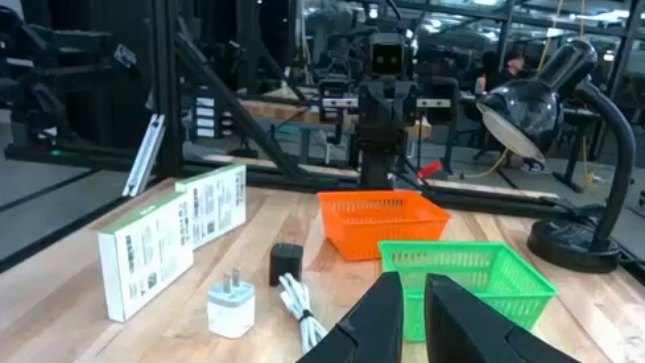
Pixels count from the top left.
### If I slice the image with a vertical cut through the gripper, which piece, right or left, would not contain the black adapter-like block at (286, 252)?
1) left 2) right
2

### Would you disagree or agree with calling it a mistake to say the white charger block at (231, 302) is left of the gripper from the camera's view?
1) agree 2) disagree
2

